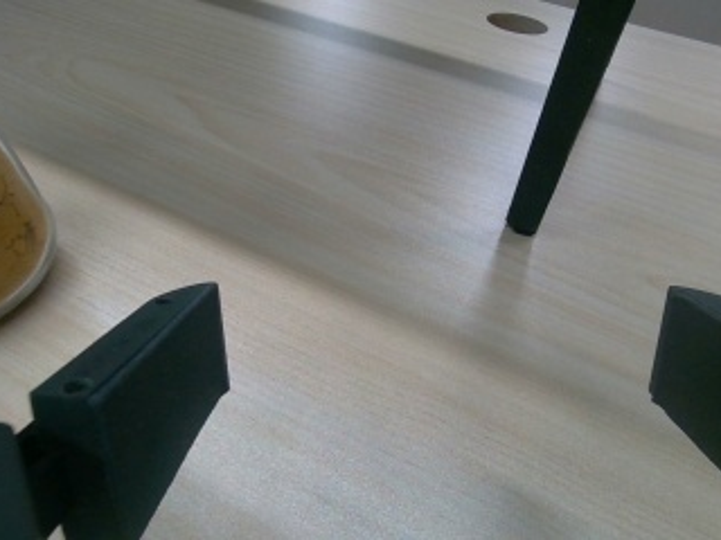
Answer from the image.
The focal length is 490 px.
**Question:** What distance separates point (x=494, y=77) from the camera? A rough figure will do. Tell me briefly.
**Answer:** Looks like 260 mm.

**Question:** Is point (x=535, y=192) farther from the camera than point (x=523, y=401)?
**Answer:** yes

**Question:** What's the length of the vector from point (x=494, y=77) to point (x=523, y=401)? A rough figure will do. Answer in a sentence.
**Answer:** I'd say 200 mm.

**Question:** Which lies at a shorter distance from the camera: point (x=406, y=66) or point (x=372, y=217)? Tell me briefly.
**Answer:** Looks like point (x=372, y=217).

**Question:** Checking: how far is point (x=710, y=219) from my camera right now? A rough figure will do. Answer in a sentence.
**Answer:** It's roughly 179 mm from the lens.

**Question:** Estimate how far point (x=372, y=217) lies from point (x=406, y=66) in the physical scene. A rough figure will do. Answer in a sentence.
**Answer:** They're about 134 mm apart.

